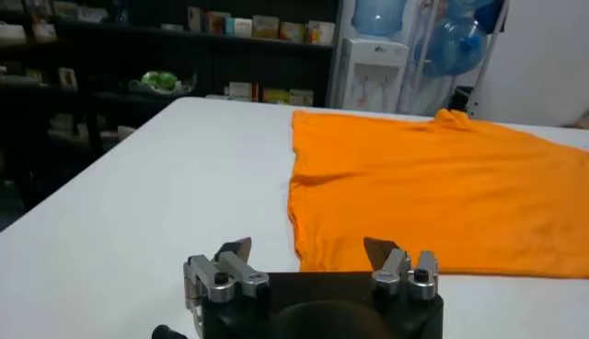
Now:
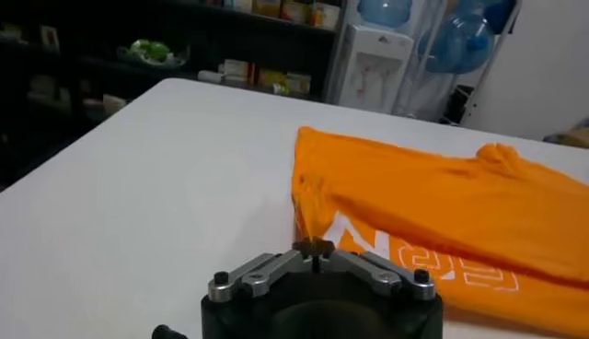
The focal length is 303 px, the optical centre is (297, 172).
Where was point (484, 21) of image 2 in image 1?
[475, 23]
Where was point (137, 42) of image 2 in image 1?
[147, 74]
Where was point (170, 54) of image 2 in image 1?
[178, 82]
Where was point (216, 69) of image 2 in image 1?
[222, 92]
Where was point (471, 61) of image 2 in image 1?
[467, 61]
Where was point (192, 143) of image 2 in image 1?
[209, 148]
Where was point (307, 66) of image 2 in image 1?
[309, 82]
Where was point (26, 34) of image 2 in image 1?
[45, 77]
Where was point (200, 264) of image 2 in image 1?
[226, 239]
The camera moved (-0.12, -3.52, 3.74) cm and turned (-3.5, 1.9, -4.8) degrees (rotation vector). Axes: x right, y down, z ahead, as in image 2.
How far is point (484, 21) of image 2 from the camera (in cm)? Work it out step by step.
Same point in image 1: (475, 23)
Lens distortion: small
Without the rotation = (475, 23) rotated by (3.5, -1.9, 4.8) degrees = (480, 18)
Disparity in x = 480 - 484 = -4 px, too small to triangulate
Estimated depth ~ 150.0 cm
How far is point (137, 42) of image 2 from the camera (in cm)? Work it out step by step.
Same point in image 1: (147, 74)
Lens distortion: small
Without the rotation = (147, 74) rotated by (3.5, -1.9, 4.8) degrees = (140, 38)
Disparity in y = 38 - 42 = -4 px, too small to triangulate
Estimated depth ~ 160.7 cm
